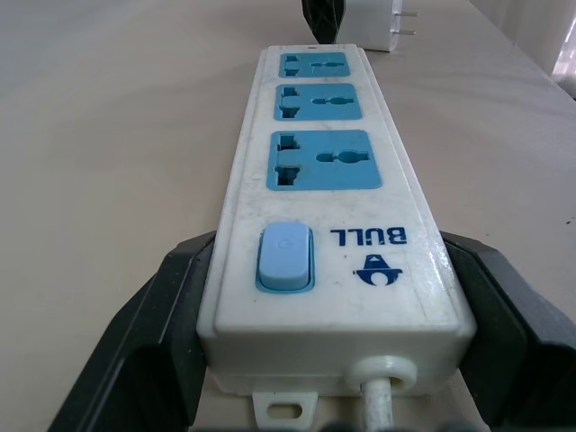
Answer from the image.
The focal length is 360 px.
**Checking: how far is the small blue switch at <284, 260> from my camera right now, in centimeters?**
Approx. 7.6 cm

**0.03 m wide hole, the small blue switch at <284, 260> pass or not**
Yes

